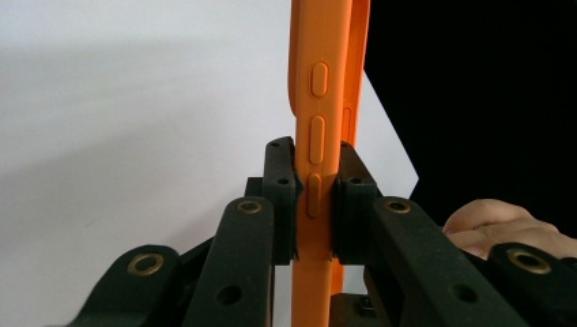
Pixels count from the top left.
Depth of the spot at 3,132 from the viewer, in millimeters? Close to 135mm.
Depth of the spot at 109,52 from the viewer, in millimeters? Close to 182mm.
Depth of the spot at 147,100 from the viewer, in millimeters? Close to 192mm.
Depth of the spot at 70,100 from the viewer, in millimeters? Close to 159mm.
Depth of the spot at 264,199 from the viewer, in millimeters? Close to 79mm.
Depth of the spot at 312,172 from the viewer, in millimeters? Close to 87mm.
